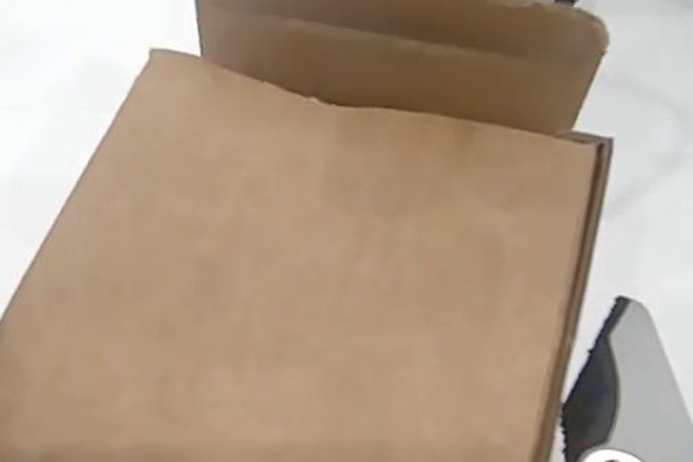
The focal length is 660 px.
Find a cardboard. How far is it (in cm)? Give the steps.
Position in the image: (286, 333)
Edges: (91, 161), (568, 354)
Apparent span = √((568 - 91)² + (354 - 161)²) = 515 px
Real span ≈ 8.6 cm
Depth = focal length × real span / apparent span = 660 × 8.6 / 515 = 11.0 cm
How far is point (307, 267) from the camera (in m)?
0.104
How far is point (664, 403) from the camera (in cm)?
9.7
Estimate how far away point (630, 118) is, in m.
0.214
